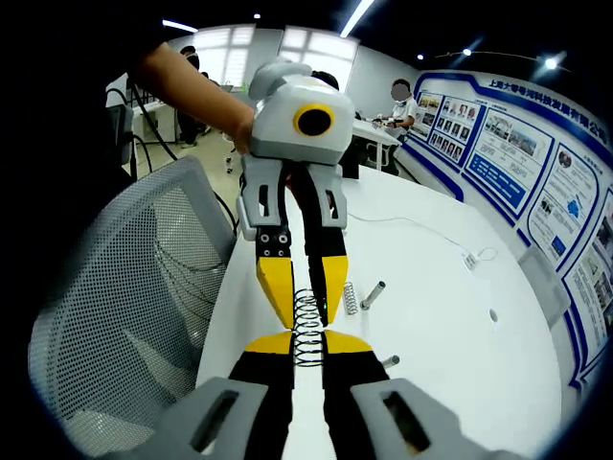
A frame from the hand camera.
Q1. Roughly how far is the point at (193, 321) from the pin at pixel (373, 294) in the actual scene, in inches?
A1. Close to 10.3 inches.

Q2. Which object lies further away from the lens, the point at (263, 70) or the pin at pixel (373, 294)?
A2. The more distant is the pin at pixel (373, 294).

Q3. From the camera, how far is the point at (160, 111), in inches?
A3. 81.7 inches from the camera.

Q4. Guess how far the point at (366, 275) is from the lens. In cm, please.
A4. The camera is 33.9 centimetres from the point at (366, 275).

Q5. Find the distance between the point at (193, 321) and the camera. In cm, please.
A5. I'd say 24.1 centimetres.

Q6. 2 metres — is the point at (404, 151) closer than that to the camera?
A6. no

